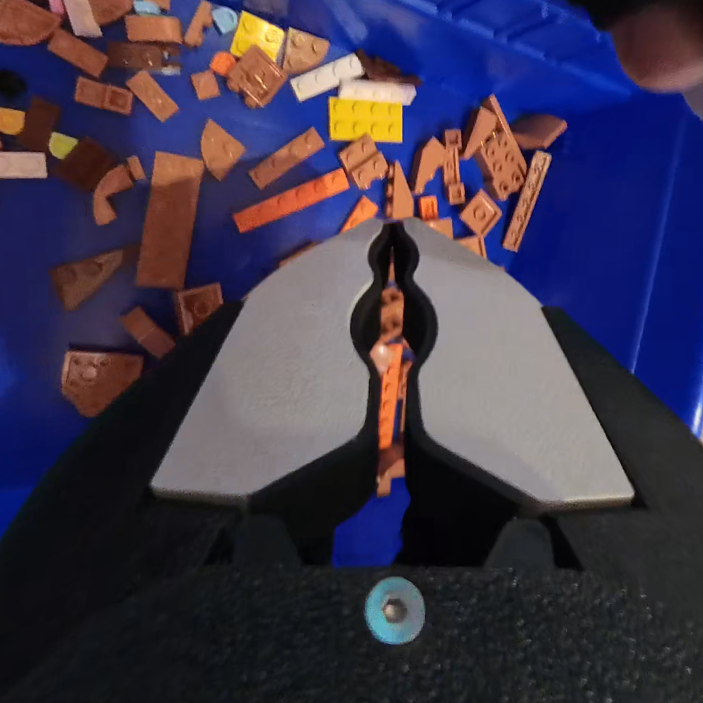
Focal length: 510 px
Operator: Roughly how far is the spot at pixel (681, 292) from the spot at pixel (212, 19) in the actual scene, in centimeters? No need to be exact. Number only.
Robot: 20
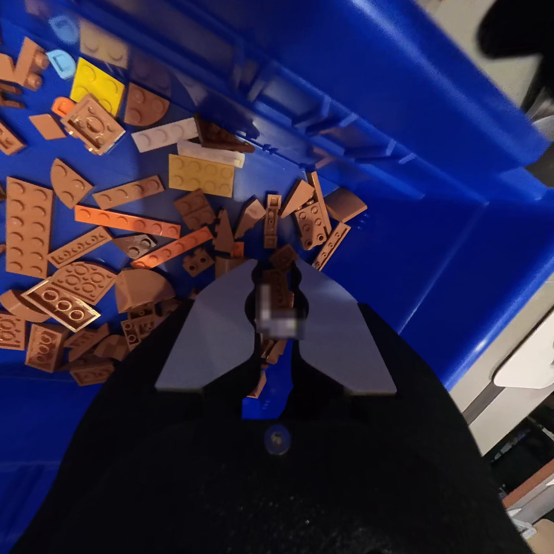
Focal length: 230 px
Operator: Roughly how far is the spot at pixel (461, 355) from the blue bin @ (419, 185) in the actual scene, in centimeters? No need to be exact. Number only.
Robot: 7
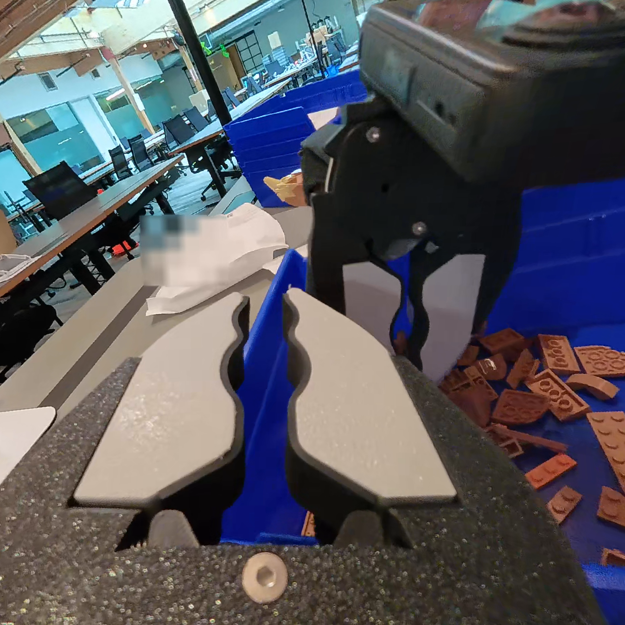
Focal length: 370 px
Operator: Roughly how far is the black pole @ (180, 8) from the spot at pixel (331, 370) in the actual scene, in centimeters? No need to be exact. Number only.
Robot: 166
